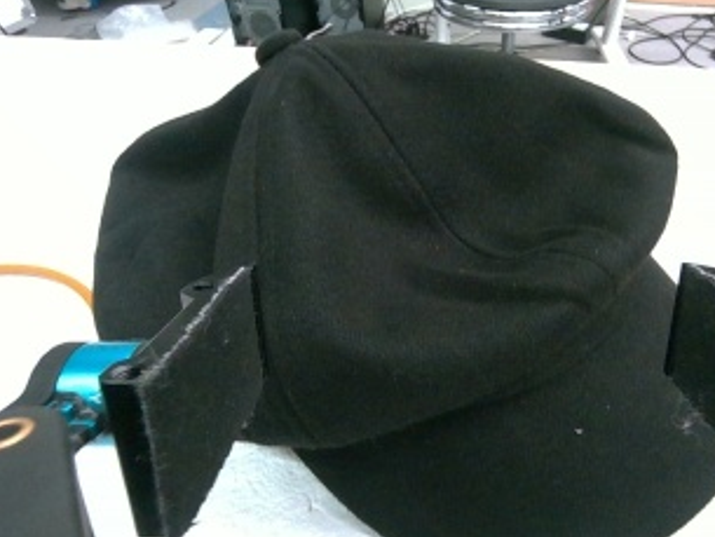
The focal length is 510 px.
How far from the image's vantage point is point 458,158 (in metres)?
0.167

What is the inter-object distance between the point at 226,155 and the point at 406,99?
68 millimetres

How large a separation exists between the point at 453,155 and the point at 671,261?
14.7cm

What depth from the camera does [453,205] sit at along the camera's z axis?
0.532 feet

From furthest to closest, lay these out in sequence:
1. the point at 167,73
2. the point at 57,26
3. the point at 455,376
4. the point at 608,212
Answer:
1. the point at 57,26
2. the point at 167,73
3. the point at 608,212
4. the point at 455,376

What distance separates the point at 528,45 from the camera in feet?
5.716

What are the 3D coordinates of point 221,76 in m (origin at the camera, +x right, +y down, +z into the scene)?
(-0.102, -0.146, 0.397)

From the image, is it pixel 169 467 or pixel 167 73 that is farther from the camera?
pixel 167 73

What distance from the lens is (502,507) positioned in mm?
144

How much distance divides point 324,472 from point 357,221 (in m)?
0.082

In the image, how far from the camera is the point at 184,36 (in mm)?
2127

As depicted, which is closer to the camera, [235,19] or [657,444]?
[657,444]

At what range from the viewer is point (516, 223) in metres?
0.159

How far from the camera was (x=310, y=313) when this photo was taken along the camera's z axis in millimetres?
131

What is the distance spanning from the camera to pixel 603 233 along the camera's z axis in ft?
0.490

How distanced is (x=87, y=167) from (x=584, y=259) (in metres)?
0.306

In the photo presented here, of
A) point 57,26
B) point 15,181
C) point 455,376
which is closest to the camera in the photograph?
point 455,376

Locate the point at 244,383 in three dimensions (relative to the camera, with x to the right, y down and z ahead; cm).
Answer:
(-2.0, 2.0, 9.3)

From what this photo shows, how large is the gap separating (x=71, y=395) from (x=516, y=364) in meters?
0.100

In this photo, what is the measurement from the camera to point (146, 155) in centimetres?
20.3

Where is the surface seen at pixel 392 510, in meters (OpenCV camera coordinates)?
(0.011, 0.075, 0.157)

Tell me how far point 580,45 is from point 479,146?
1.869m
